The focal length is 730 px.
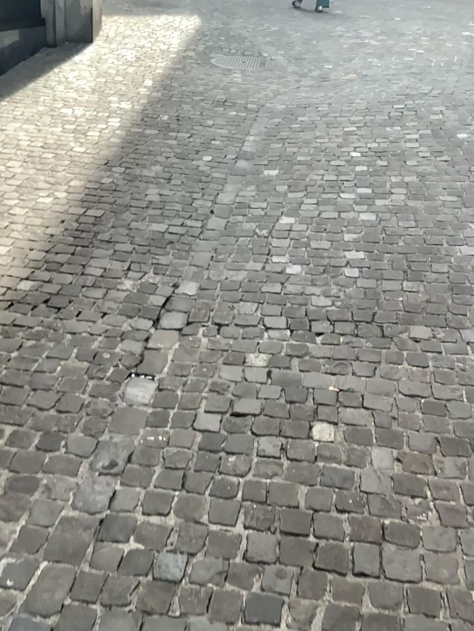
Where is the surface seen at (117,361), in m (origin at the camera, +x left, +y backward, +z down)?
(0.45, -2.76, 0.17)

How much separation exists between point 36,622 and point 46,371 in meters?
1.08

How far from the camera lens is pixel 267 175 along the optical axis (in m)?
4.58

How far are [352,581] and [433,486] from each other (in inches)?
17.9

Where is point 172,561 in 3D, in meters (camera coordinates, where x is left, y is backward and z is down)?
(0.17, -1.92, 0.65)

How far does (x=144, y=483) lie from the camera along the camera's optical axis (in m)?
2.18

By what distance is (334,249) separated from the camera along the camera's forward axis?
3670 millimetres

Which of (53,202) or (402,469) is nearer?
(402,469)

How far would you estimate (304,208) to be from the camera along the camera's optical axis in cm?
412

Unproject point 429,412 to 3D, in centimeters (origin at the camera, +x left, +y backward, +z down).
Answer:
(-65, -250, 33)

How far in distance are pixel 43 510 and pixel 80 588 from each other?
0.31 metres

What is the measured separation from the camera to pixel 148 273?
341 centimetres

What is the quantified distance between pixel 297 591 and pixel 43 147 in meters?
3.89

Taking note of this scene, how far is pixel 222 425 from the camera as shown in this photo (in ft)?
8.00

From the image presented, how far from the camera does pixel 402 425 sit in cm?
244

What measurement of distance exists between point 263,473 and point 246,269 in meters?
1.42

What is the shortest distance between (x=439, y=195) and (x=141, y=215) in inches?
68.5

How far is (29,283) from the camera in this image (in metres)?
3.25

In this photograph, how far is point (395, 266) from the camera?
3502mm
